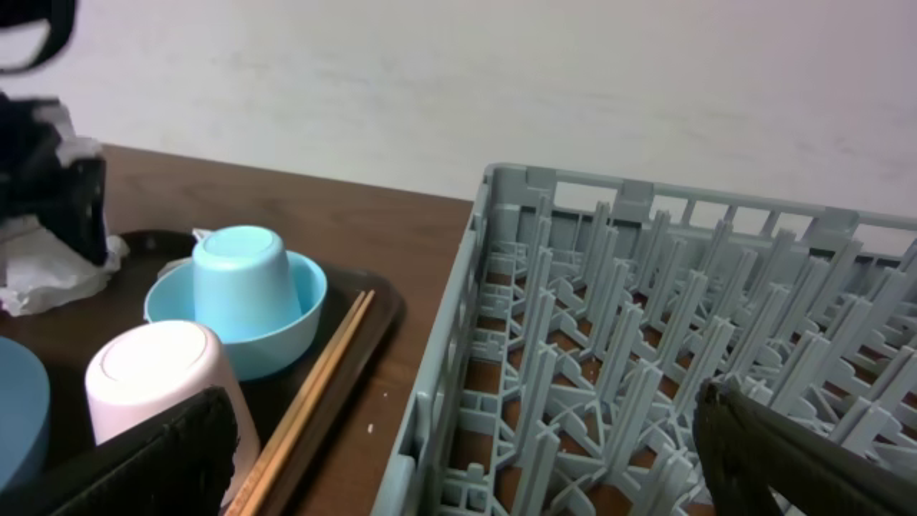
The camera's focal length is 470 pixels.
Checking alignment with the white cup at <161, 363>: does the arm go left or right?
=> Left.
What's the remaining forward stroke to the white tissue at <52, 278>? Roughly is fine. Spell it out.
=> Twenty-four centimetres.
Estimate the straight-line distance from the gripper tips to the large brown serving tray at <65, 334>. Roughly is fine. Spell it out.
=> Thirty-eight centimetres.
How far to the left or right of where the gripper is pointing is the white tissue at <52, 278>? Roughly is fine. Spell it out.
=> Left by thirty-one centimetres.
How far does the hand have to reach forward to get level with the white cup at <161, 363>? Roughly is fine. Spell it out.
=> Ten centimetres.
